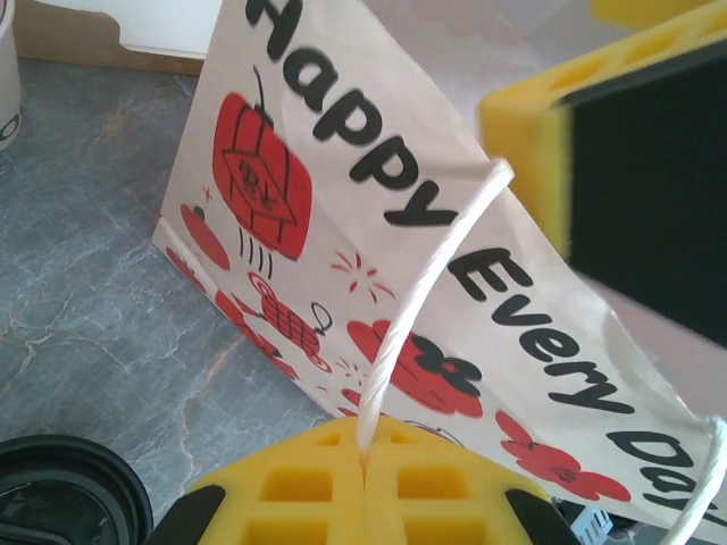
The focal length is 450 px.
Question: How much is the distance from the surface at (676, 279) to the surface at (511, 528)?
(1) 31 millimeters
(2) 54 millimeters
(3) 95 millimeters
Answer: 2

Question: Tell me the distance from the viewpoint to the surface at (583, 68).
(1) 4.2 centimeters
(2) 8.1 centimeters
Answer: 2

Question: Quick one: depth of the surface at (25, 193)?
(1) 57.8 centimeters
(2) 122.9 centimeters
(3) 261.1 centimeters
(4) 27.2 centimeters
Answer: 4

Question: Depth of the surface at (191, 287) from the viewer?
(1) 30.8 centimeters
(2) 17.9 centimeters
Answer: 1

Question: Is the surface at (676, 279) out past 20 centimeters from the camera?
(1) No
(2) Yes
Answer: 1

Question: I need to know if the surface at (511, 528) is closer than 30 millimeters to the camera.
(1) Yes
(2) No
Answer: 2

